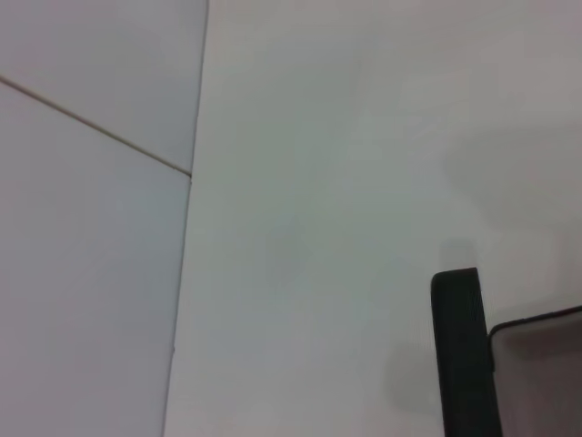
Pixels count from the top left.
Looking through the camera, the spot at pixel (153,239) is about 41 centimetres away.
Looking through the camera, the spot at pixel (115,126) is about 40 centimetres away.
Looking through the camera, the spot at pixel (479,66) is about 31 centimetres away.
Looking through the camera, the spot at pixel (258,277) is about 37 centimetres away.
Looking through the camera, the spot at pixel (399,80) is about 35 centimetres away.
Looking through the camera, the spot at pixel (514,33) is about 30 centimetres away.
